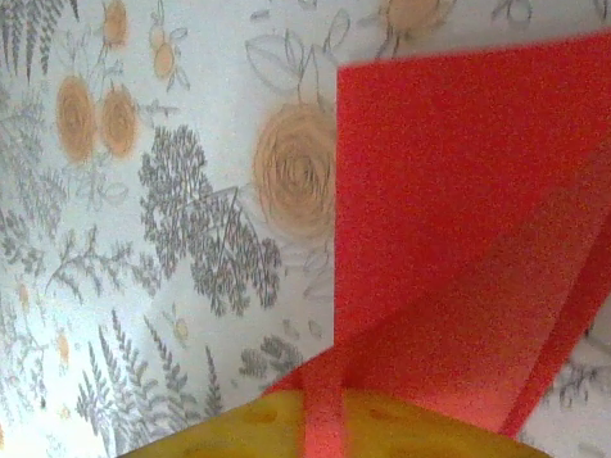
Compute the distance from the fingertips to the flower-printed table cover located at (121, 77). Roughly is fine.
Approximately 17 centimetres
